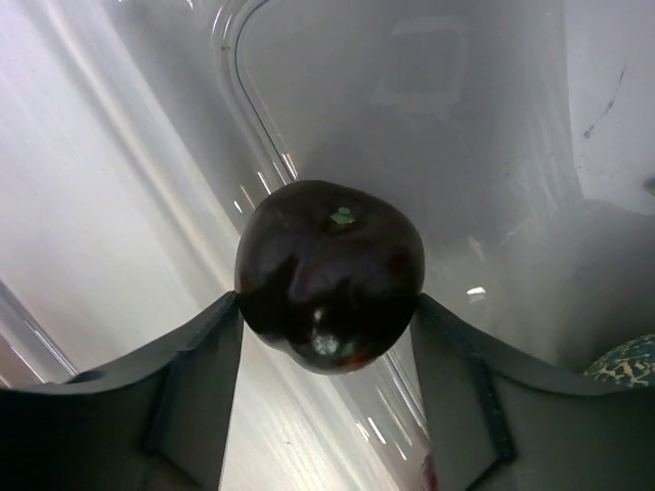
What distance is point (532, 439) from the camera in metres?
0.060

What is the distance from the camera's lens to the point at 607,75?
13.0 cm

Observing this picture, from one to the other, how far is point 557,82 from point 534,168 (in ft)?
0.096

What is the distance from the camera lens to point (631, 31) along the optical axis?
12.4cm

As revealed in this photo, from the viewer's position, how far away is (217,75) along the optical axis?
15.2 cm

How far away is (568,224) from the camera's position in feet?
0.500

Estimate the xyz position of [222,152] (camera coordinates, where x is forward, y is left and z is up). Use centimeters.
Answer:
(16.5, 4.5, 4.0)

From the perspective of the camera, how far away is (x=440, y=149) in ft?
0.490

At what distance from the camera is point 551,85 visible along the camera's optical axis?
134 millimetres

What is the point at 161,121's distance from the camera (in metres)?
0.164

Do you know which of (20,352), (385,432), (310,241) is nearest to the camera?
(310,241)

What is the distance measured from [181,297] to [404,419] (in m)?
0.132

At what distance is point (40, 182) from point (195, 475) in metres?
0.165

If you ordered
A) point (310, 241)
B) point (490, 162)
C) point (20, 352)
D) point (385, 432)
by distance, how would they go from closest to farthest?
point (310, 241) → point (490, 162) → point (385, 432) → point (20, 352)

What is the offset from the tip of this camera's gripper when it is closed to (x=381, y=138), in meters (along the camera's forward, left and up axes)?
(0.002, -0.021, 0.061)

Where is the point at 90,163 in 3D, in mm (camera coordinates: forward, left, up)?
(178, 108, 39)

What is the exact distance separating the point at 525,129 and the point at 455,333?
85 mm

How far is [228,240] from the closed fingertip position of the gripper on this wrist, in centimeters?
6.1

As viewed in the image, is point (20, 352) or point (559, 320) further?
point (20, 352)

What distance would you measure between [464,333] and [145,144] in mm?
147

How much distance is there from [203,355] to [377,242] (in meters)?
0.058

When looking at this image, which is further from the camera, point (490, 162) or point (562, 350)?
point (562, 350)

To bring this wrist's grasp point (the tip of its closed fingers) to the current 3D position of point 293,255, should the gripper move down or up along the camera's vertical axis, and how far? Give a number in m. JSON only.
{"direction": "up", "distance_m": 0.018}

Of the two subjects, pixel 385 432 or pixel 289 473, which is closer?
pixel 385 432

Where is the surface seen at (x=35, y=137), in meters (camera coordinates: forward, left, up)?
(0.178, 0.133, 0.050)

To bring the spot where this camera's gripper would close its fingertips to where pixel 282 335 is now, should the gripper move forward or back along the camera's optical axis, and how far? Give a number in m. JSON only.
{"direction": "back", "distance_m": 0.025}

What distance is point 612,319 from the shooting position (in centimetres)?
16.5
